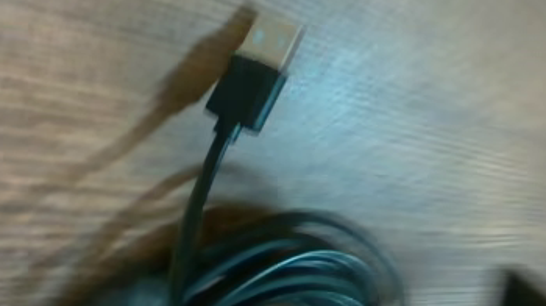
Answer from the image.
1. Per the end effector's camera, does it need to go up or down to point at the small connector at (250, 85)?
Up
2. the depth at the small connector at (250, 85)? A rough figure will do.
Approx. 5 in
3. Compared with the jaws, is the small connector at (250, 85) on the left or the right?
Left
